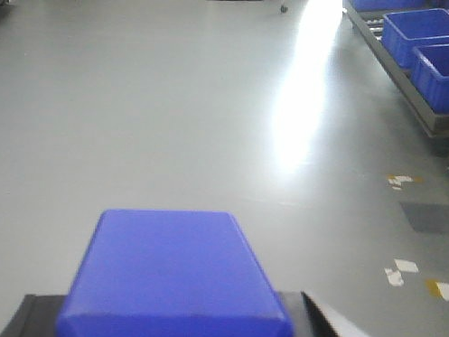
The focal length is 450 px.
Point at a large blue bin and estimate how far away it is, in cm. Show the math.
Position in the image: (175, 330)
Opposite edges: (57, 321), (290, 321)
Size in the image = 290 - 57 = 233 px
Real size: about 4.0 cm
Distance = focal length * real size / size in the image = 450 * 4.0 / 233 = 7.7 cm
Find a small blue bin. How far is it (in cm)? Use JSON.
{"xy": [434, 72], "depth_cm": 181.6}
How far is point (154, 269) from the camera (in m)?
0.10
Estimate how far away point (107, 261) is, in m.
0.10
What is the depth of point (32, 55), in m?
2.74
